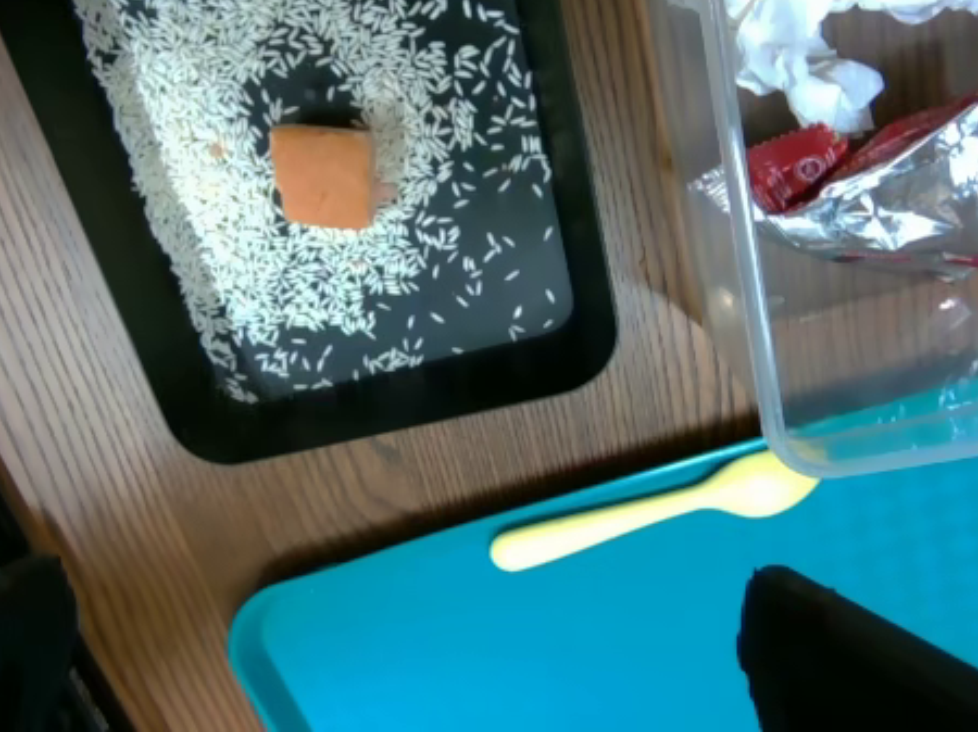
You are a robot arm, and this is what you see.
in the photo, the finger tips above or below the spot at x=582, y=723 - above
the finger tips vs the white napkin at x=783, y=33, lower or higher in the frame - lower
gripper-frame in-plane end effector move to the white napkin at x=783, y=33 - 0.120 m right, then 0.063 m up
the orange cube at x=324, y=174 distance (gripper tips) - 0.200 m
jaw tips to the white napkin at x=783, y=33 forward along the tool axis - 0.174 m
